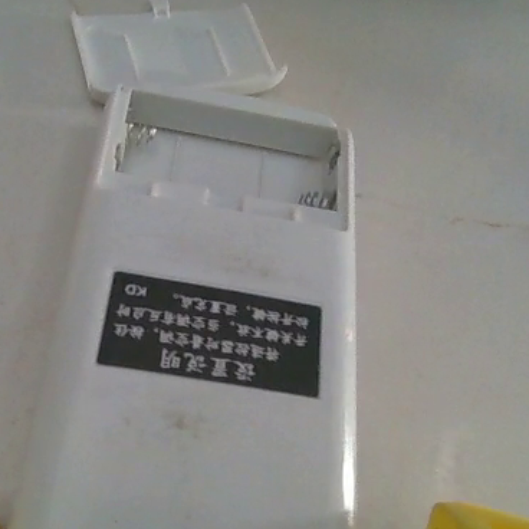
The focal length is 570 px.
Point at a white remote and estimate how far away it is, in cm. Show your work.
Location: (207, 413)
Edges: (47, 374), (355, 398)
Apparent span = sqrt((355 - 47)^2 + (398 - 374)^2) = 309 px
Actual span: about 5.1 cm
Distance from the camera = focal length * actual span / apparent span = 570 * 5.1 / 309 = 9.4 cm
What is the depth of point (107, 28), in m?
0.147
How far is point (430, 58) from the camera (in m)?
0.158
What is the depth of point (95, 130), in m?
0.133
